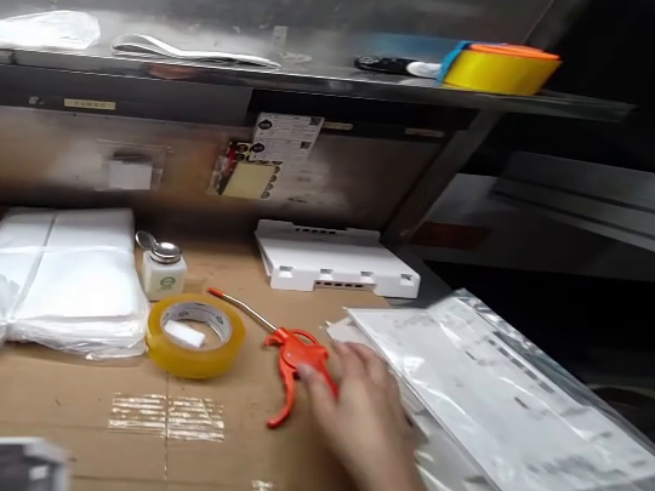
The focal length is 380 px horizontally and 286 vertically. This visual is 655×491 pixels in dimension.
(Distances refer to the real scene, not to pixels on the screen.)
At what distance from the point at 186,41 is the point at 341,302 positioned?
0.551m

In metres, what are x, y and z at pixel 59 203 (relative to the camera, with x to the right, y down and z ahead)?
(-0.472, -0.084, 0.594)

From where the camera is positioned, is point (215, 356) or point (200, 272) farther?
point (200, 272)

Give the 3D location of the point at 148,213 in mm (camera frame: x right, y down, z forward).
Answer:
(-307, -66, 651)

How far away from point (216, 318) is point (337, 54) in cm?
50.3

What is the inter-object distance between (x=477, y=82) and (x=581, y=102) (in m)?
0.122

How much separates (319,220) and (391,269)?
15.3 centimetres

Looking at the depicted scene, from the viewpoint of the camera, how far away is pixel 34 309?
1.251 feet

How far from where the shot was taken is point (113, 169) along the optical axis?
525 mm

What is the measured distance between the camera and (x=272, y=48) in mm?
494

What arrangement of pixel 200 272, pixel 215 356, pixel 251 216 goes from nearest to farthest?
1. pixel 215 356
2. pixel 200 272
3. pixel 251 216

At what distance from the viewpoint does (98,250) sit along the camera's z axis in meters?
0.493

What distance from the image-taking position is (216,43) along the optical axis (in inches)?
18.06

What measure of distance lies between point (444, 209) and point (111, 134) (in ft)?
2.523

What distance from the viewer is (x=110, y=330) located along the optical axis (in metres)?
0.422

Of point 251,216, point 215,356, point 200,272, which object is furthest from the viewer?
point 251,216

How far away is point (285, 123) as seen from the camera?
1.895 feet

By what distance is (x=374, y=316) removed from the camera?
1.928ft

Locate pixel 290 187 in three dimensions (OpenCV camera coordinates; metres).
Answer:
(-0.054, -0.130, 0.696)

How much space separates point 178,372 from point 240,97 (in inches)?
21.59

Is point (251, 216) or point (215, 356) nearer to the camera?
point (215, 356)

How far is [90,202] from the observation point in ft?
2.019
